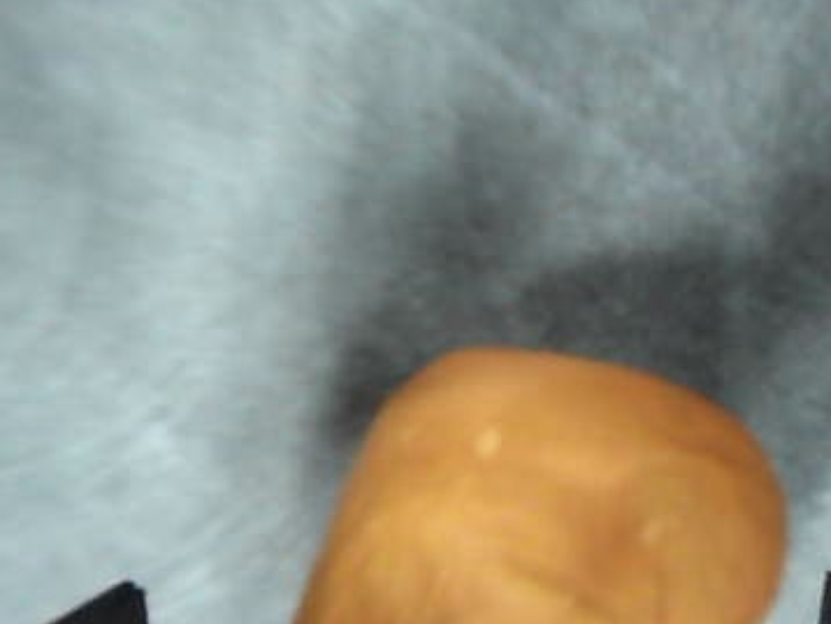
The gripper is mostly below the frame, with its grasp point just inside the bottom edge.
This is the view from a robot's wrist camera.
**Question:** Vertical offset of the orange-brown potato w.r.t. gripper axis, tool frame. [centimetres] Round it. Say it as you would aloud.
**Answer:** Up by two centimetres.

